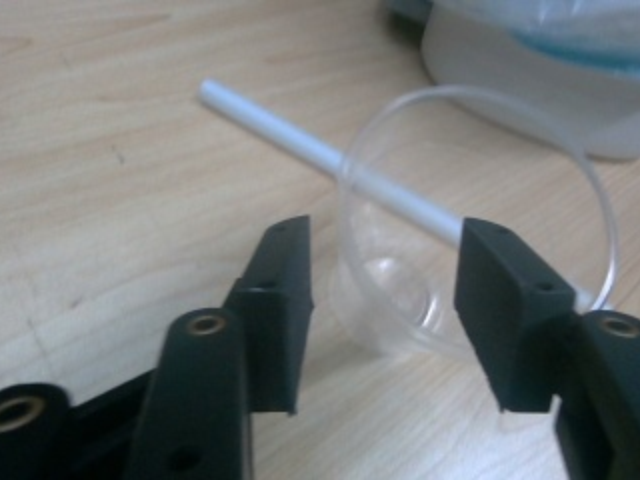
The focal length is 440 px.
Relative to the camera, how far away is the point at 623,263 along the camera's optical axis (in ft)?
0.74

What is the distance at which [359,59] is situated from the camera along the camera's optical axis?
26.8 centimetres

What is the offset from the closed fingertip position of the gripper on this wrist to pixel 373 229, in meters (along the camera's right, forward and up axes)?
(0.009, 0.099, 0.007)

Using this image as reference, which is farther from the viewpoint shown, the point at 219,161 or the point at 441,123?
the point at 441,123

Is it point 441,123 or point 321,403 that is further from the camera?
point 441,123

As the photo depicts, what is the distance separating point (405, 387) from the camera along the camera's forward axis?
0.17 m

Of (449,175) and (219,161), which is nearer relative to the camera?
(219,161)

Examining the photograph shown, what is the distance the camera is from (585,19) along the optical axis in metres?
0.17

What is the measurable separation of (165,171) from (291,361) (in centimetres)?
15.2

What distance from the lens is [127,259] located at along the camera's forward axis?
182 millimetres

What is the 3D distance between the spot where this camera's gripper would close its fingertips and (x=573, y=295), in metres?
0.05

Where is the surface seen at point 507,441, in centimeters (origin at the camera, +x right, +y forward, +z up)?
(7.6, 17.0, -8.1)

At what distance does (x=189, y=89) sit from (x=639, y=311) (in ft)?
0.86

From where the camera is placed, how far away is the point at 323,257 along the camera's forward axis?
0.20m

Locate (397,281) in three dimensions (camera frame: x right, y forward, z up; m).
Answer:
(0.036, 0.198, -0.019)

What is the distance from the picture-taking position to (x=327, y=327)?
0.18 m

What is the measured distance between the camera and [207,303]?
0.18 meters

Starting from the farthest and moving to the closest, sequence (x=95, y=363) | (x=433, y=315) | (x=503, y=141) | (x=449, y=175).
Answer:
(x=503, y=141) → (x=449, y=175) → (x=433, y=315) → (x=95, y=363)

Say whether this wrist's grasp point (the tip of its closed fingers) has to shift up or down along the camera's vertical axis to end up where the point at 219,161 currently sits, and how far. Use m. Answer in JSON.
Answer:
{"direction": "up", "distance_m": 0.040}

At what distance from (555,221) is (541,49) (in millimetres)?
91

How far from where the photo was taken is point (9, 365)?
0.16 m

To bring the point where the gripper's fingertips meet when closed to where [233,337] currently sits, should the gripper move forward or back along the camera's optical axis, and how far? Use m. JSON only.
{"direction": "back", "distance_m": 0.042}

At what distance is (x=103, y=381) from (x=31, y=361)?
2.6 centimetres

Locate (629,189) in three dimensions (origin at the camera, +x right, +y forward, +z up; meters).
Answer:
(0.191, 0.255, 0.032)

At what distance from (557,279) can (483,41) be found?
190mm

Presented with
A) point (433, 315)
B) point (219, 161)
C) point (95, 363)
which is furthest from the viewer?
point (219, 161)

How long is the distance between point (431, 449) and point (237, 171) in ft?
0.49
